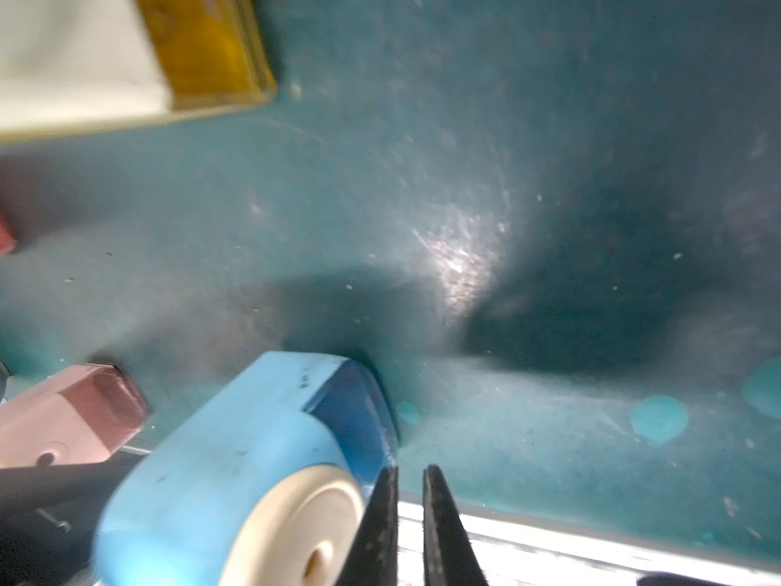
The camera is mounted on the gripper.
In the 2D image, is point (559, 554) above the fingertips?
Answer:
no
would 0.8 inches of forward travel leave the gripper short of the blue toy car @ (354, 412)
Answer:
yes
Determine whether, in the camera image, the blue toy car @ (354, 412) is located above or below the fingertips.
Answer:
above
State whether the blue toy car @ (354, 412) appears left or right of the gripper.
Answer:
left
